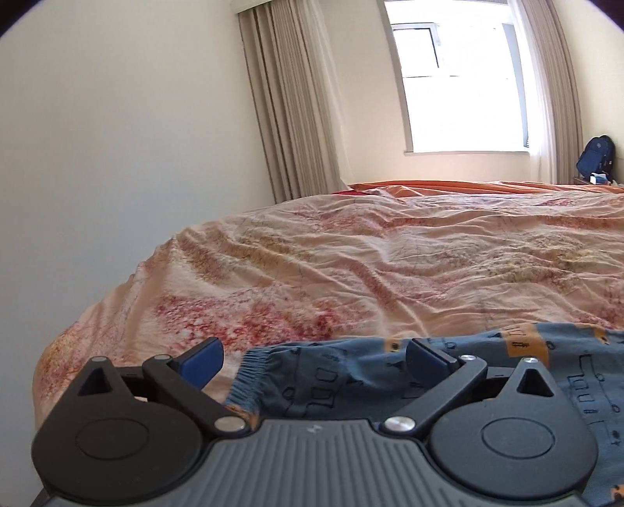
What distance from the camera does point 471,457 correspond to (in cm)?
4.3

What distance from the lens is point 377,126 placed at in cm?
238.5

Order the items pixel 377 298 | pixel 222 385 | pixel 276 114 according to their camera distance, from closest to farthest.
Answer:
pixel 222 385 < pixel 377 298 < pixel 276 114

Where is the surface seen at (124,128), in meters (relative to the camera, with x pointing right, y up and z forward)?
(-0.992, 0.736, 1.129)

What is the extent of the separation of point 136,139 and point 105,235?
55.2 centimetres

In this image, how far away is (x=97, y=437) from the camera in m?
0.04

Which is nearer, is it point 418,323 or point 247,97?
point 418,323

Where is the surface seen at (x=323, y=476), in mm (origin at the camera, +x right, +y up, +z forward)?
(2, -37, 43)

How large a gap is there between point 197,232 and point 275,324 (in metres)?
0.37

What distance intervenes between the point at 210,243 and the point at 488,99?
3.47 meters

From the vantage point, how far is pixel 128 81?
107.9cm

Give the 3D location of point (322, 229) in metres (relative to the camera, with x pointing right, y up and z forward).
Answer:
(0.014, 0.082, 0.573)

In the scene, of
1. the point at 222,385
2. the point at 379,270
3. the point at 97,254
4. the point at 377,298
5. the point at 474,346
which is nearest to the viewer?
the point at 474,346

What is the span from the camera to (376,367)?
22.3cm

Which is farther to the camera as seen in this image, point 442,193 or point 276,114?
point 276,114

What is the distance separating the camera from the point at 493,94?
7.900 feet

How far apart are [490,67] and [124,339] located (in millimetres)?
3855

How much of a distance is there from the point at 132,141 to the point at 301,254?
4.422 feet

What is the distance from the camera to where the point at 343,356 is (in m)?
0.23

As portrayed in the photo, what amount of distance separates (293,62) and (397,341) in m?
2.75

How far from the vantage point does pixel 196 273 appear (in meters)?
0.45

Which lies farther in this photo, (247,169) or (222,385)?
(247,169)

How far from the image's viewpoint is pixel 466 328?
276 millimetres
